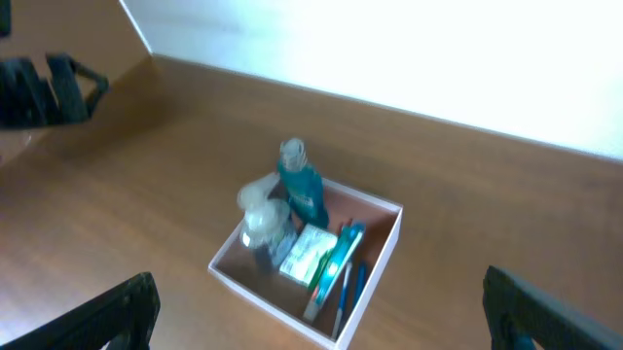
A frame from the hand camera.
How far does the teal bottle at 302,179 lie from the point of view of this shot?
42.7 cm
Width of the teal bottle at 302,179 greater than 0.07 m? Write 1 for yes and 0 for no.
0
